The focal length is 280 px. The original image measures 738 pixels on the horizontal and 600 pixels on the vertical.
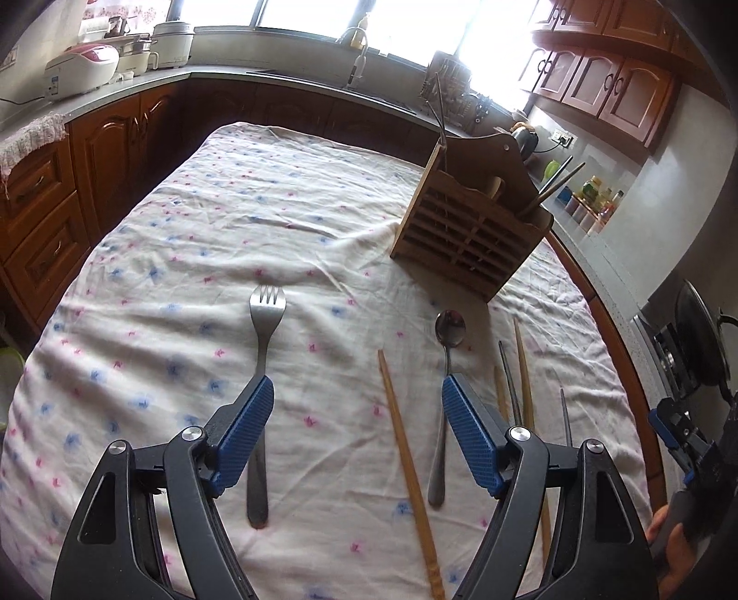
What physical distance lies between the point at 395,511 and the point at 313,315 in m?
0.164

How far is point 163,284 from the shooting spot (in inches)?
7.97

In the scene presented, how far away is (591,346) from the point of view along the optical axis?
368mm

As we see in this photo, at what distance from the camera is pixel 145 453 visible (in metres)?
0.061

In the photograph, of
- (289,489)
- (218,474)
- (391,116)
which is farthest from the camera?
(391,116)

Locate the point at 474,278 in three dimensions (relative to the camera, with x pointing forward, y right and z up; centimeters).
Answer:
(32.0, 14.4, 3.0)

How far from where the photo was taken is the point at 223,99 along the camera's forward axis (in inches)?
36.95

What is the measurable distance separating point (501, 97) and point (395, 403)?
217.9cm

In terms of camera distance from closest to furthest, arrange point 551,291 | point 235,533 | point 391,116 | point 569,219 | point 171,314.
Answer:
point 235,533
point 171,314
point 551,291
point 569,219
point 391,116

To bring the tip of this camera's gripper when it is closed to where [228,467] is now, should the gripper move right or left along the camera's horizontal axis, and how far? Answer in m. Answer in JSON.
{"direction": "left", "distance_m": 0.037}

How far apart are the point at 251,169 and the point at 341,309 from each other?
10.88 inches

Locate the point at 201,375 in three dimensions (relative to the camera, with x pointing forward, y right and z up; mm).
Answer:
(169, -104, -49)

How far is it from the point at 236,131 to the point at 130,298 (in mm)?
423

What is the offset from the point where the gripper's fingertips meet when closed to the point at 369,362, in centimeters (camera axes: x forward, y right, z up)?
(9.2, 1.2, -1.2)

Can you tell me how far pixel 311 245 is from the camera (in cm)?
29.3

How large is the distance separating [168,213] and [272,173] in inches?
6.82

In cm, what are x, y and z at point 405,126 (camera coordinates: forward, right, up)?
(106.8, 22.3, 77.8)

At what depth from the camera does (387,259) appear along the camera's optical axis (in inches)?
12.73

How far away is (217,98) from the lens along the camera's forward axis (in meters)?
0.933

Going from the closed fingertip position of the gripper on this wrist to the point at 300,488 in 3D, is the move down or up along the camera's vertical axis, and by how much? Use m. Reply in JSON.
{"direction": "down", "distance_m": 0.078}

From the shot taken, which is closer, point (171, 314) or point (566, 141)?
point (171, 314)

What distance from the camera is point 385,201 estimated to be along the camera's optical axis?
0.413 meters

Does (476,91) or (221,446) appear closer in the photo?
(221,446)

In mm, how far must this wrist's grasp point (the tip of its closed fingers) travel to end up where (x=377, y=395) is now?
84

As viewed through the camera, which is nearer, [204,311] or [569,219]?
[204,311]

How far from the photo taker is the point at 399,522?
0.475 feet

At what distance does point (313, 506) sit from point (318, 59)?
1904mm
